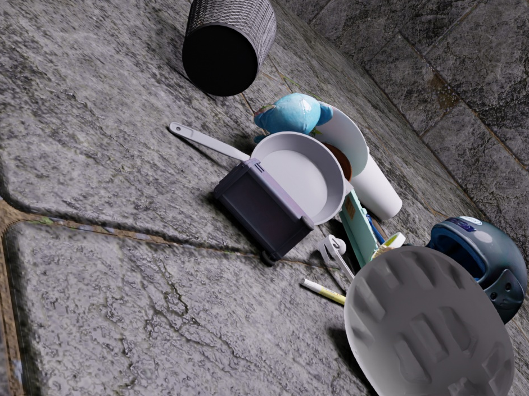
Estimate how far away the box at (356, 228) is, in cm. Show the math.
Edge pixels: (346, 196), (370, 259)
Real span across the view: about 14.8 cm
Span in the image = sqrt((370 - 346)^2 + (259 - 196)^2) = 67 px
Focal length: about 520 px
Depth = focal length * real span / span in the image = 520 * 14.8 / 67 = 114.9 cm
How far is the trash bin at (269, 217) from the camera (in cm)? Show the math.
Edge pixels: (228, 173), (294, 247)
Real span across the view: about 16.5 cm
Span in the image = sqrt((294 - 228)^2 + (247 - 173)^2) = 99 px
Depth = focal length * real span / span in the image = 520 * 16.5 / 99 = 86.7 cm
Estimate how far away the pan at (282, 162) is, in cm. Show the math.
Edge pixels: (172, 123), (327, 222)
Real span across the view: about 34.8 cm
Span in the image = sqrt((327 - 172)^2 + (222 - 123)^2) = 184 px
Depth = focal length * real span / span in the image = 520 * 34.8 / 184 = 98.3 cm
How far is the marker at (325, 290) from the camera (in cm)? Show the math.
Edge pixels: (300, 281), (345, 302)
Real span across the view: about 8.6 cm
Span in the image = sqrt((345 - 300)^2 + (302 - 281)^2) = 50 px
Depth = focal length * real span / span in the image = 520 * 8.6 / 50 = 89.4 cm
